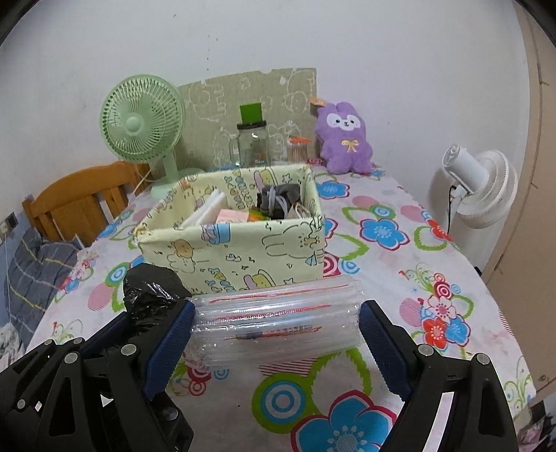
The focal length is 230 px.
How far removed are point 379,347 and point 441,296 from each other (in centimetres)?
20.0

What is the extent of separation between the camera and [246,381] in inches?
6.42

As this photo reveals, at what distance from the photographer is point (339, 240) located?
0.317 meters

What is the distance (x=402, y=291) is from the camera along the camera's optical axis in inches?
8.94

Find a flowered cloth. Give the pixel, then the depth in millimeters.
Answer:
(385, 247), 296 millimeters

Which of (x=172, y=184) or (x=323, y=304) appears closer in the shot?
(x=323, y=304)

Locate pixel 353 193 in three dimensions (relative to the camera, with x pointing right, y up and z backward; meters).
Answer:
(0.153, 0.068, -0.442)

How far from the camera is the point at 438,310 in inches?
7.64

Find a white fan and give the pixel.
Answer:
(481,188)

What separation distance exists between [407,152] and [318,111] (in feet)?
1.116

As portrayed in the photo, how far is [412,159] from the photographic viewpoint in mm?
657

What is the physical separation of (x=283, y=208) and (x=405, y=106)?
606mm

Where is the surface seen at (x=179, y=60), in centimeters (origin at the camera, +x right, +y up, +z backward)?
(-28.2, 49.0, -48.3)

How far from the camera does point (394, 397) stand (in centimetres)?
13.1

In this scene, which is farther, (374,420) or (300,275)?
(300,275)

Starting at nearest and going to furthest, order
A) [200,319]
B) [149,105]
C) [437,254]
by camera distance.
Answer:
[200,319]
[437,254]
[149,105]

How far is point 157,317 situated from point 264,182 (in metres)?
0.241

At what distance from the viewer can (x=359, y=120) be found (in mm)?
530

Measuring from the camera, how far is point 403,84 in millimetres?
523
